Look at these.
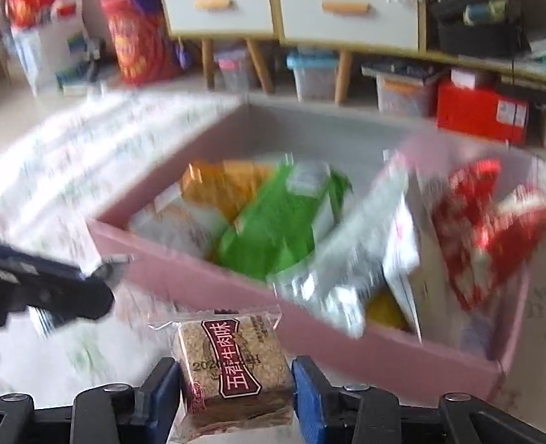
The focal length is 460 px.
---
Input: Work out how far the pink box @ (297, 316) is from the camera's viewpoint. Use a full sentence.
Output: Relative to the camera, the pink box @ (297, 316) sits at a depth of 218 millimeters.
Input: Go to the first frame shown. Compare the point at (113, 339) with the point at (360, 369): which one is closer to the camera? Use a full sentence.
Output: For the point at (113, 339) versus the point at (360, 369), closer to the camera is the point at (360, 369).
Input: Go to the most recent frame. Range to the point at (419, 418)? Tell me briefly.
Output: The depth at the point at (419, 418) is 85 millimeters.
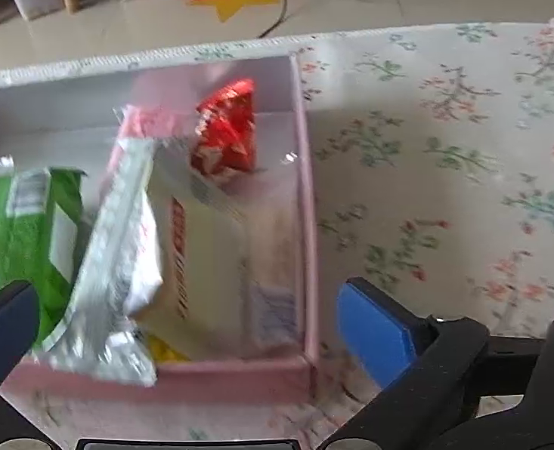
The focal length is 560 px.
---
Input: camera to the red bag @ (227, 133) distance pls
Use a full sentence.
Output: Seen from the camera, the red bag @ (227, 133) lies at a depth of 307 millimeters.
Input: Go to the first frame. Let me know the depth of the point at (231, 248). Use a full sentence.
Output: The camera's distance to the point at (231, 248) comes out to 258 millimeters.
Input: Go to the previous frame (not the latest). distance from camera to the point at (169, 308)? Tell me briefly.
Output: The point at (169, 308) sits 273 millimeters from the camera.
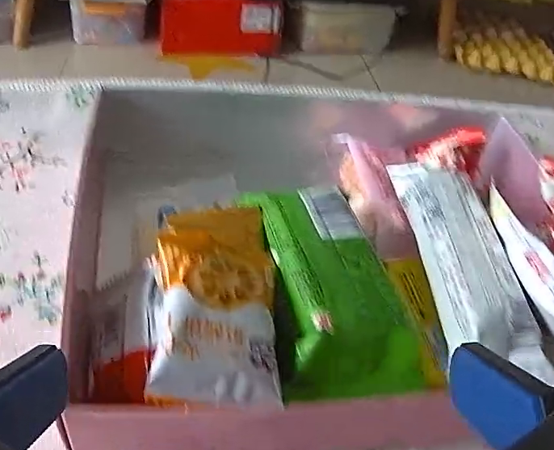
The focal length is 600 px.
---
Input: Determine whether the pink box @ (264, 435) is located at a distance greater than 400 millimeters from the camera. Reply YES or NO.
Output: NO
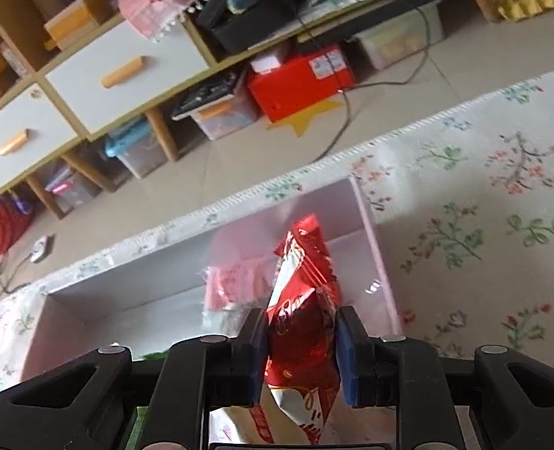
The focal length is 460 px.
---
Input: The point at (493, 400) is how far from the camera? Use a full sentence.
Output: Measured from the camera, the point at (493, 400) is 72 millimeters away.
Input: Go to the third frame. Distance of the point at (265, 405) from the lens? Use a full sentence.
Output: The distance between the lens and the point at (265, 405) is 189 millimeters.
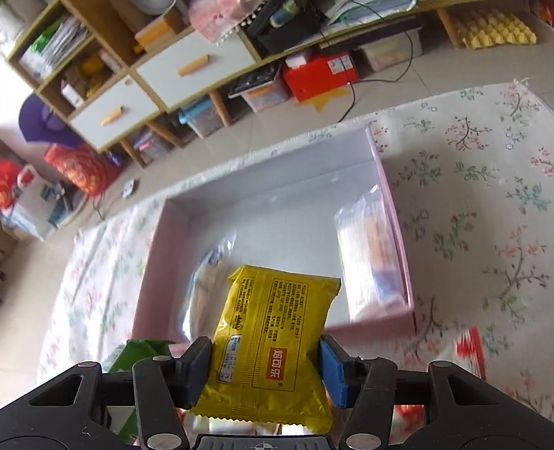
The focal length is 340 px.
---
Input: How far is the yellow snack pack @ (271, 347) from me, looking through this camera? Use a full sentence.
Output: From the look of it, the yellow snack pack @ (271, 347) is 128 millimeters from the camera.
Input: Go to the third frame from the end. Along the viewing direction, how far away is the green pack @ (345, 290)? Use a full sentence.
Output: From where the picture was taken, the green pack @ (345, 290) is about 228 millimeters away.
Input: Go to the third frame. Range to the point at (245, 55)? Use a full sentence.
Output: The distance from the camera to the point at (245, 55) is 1118 millimeters.
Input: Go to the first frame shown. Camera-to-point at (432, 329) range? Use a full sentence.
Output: The distance between the lens and the point at (432, 329) is 201 millimeters.
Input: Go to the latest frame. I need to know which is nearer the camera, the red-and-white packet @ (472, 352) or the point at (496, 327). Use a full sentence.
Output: Between the red-and-white packet @ (472, 352) and the point at (496, 327), the one that comes first in depth is the red-and-white packet @ (472, 352).
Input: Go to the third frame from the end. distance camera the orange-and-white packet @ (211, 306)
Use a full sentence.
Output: Along the camera's viewing axis, the orange-and-white packet @ (211, 306) is 211 millimeters out.
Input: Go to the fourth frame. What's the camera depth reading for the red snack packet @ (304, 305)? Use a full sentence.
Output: Relative to the camera, the red snack packet @ (304, 305) sits at a depth of 130 millimeters.
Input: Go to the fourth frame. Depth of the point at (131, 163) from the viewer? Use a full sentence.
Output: From the lens, the point at (131, 163) is about 1193 millimeters away.
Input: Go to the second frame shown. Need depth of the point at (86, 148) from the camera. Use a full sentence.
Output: Relative to the camera, the point at (86, 148) sits at a depth of 352 millimeters.
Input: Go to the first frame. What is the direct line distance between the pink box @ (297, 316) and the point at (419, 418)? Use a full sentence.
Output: The pink box @ (297, 316) and the point at (419, 418) are 135 millimeters apart.
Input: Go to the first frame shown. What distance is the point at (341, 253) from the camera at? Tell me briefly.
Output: The depth at the point at (341, 253) is 219 millimeters.
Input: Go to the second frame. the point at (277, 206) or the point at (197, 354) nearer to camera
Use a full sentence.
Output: The nearer to the camera, of the point at (277, 206) and the point at (197, 354), is the point at (197, 354).
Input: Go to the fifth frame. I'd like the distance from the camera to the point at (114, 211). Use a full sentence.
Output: From where the picture was taken, the point at (114, 211) is about 1294 millimeters away.
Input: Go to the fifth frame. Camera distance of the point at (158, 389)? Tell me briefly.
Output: The depth at the point at (158, 389) is 71 millimeters.
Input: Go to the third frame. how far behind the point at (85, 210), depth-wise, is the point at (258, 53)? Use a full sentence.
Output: The offset in depth of the point at (258, 53) relative to the point at (85, 210) is 872 millimeters.
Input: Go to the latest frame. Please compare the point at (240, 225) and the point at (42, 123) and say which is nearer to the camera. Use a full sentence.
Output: Between the point at (240, 225) and the point at (42, 123), the one closer to the camera is the point at (240, 225).
